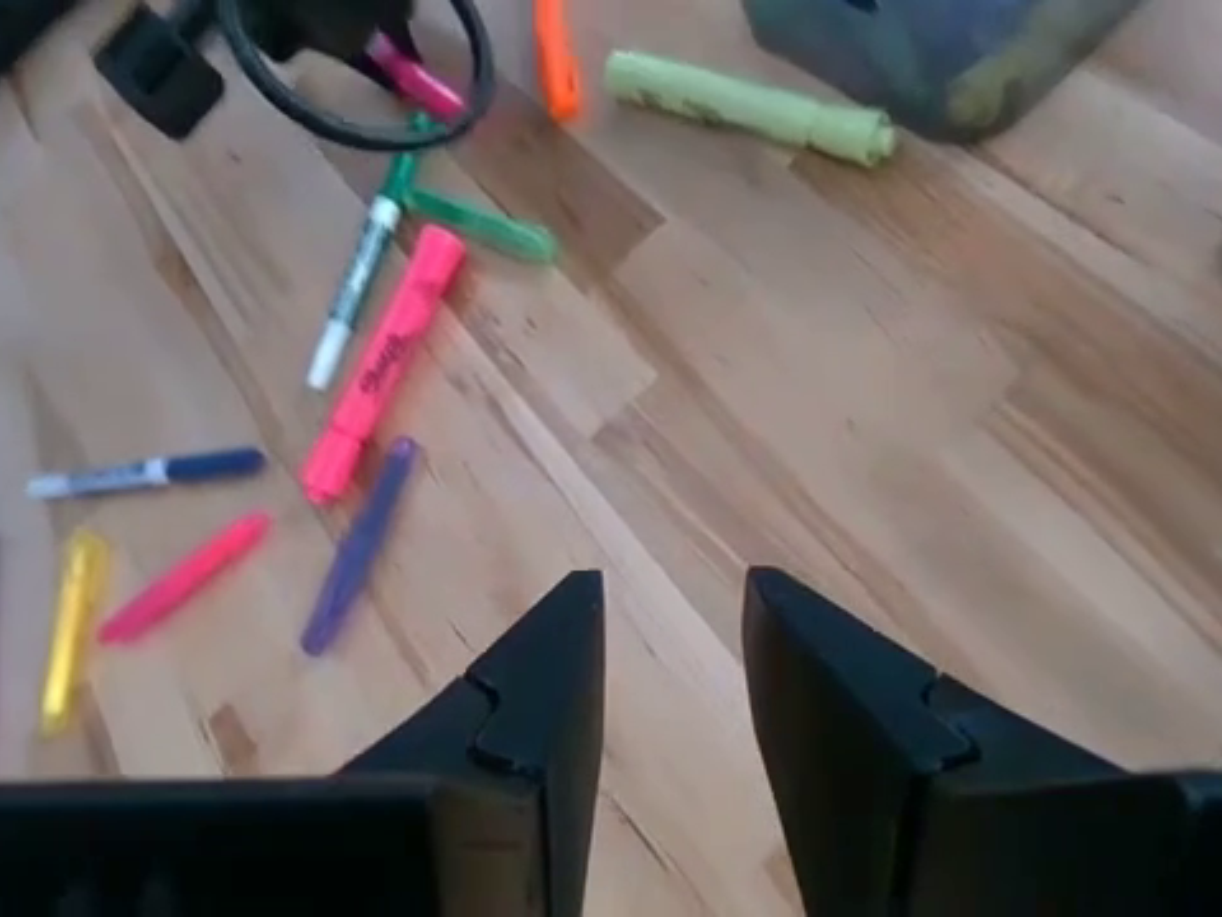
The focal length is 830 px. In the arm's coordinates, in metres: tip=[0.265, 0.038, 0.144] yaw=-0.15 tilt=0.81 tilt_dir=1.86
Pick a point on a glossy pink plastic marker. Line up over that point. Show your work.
Glossy pink plastic marker: pixel (439, 253)
Spot straight below the gripper: (856, 690)
Offset right in the image ~ -0.146 m
Offset up in the image ~ 0.176 m
Image right, in the arm's axes = (cos(yaw), sin(yaw)) = (cos(-0.15), sin(-0.15)) = (0.989, -0.149)
Image up, in the arm's axes = (-sin(yaw), cos(yaw)) = (0.149, 0.989)
Move = offset right * image right + offset up * image up = -0.146 * (0.989, -0.149) + 0.176 * (0.149, 0.989) = (-0.118, 0.196) m
Target = tip + move = (0.265, 0.038) + (-0.118, 0.196) = (0.147, 0.234) m
Distance to move = sqrt((-0.118)**2 + 0.196**2) = 0.229 m
Lined up before the move (within 0.02 m)? 0.229 >= 0.02, so no
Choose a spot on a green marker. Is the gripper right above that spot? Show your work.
Green marker: pixel (512, 238)
Spot straight below the gripper: (856, 690)
Offset right in the image ~ -0.118 m
Offset up in the image ~ 0.182 m
Image right, in the arm's axes = (cos(yaw), sin(yaw)) = (cos(-0.15), sin(-0.15)) = (0.989, -0.149)
Image up, in the arm's axes = (-sin(yaw), cos(yaw)) = (0.149, 0.989)
Move = offset right * image right + offset up * image up = -0.118 * (0.989, -0.149) + 0.182 * (0.149, 0.989) = (-0.090, 0.198) m
Target = tip + move = (0.265, 0.038) + (-0.090, 0.198) = (0.175, 0.236) m
Distance to move = sqrt((-0.090)**2 + 0.198**2) = 0.217 m
Lined up (within 0.02 m)? 0.217 >= 0.02, so no
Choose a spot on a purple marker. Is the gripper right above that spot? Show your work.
Purple marker: pixel (365, 538)
Spot straight below the gripper: (856, 690)
Offset right in the image ~ -0.175 m
Offset up in the image ~ 0.060 m
Image right, in the arm's axes = (cos(yaw), sin(yaw)) = (cos(-0.15), sin(-0.15)) = (0.989, -0.149)
Image up, in the arm's axes = (-sin(yaw), cos(yaw)) = (0.149, 0.989)
Move = offset right * image right + offset up * image up = -0.175 * (0.989, -0.149) + 0.060 * (0.149, 0.989) = (-0.164, 0.085) m
Target = tip + move = (0.265, 0.038) + (-0.164, 0.085) = (0.101, 0.123) m
Distance to move = sqrt((-0.164)**2 + 0.085**2) = 0.185 m
Lined up (within 0.02 m)? 0.185 >= 0.02, so no
